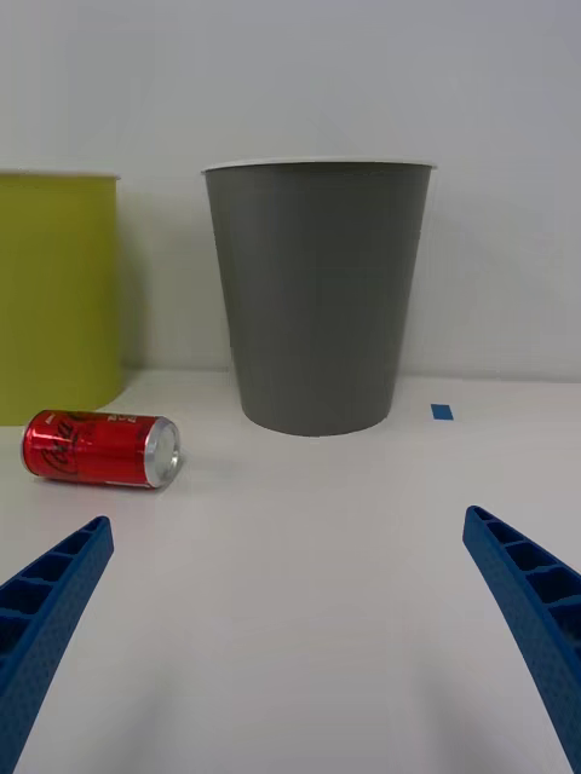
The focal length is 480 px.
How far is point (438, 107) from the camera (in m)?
0.478
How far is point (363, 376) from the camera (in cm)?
42.3
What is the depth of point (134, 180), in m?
0.539
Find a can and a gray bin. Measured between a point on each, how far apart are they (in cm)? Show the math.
Can: at (81, 448), depth ≈ 33.9 cm
Gray bin: at (317, 286), depth ≈ 37.8 cm
Gap in the image plane ≈ 21.2 cm
Depth gap = 37.8 - 33.9 = 3.9 cm
Straight-line distance = sqrt(gap in the image plane^2 + depth gap^2) = sqrt(21.2^2 + 3.9^2) = 21.6 cm
